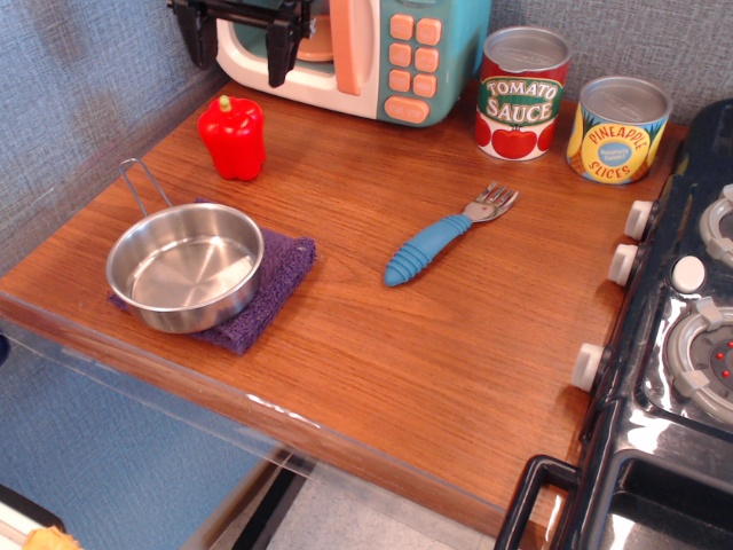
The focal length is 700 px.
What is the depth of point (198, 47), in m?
0.47
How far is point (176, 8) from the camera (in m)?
0.46
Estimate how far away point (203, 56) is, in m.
0.48
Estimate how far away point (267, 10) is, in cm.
45.5
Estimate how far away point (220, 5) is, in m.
0.46
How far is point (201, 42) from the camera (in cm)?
47.5
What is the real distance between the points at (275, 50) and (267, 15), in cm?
2.2
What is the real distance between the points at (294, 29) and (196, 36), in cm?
6.9
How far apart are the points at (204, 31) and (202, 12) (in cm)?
1.6
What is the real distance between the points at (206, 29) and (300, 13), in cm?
7.5
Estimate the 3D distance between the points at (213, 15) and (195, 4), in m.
0.01
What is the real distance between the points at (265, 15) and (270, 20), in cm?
0.5
